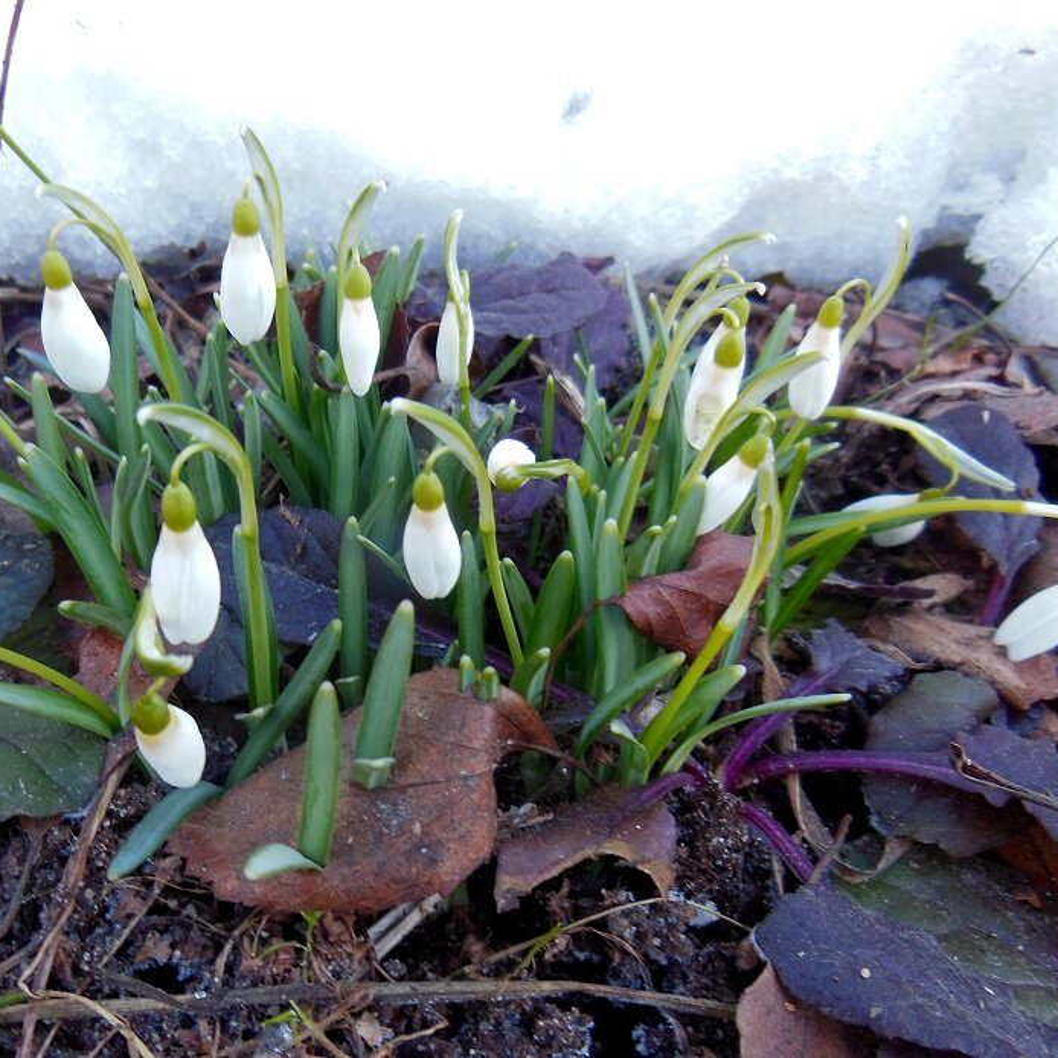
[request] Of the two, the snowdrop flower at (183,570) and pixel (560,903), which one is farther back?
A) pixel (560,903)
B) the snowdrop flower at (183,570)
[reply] A
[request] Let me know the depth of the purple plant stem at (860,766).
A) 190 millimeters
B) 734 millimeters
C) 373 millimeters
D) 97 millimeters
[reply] C
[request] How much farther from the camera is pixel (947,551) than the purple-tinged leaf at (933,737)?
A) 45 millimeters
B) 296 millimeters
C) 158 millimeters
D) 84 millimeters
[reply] D
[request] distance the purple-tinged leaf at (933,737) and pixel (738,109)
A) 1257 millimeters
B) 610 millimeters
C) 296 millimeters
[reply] C
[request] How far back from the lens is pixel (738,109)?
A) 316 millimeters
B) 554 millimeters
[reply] B
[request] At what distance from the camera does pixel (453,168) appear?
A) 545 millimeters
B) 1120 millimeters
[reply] A
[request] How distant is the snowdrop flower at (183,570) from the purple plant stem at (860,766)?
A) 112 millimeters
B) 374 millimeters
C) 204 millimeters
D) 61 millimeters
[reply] C
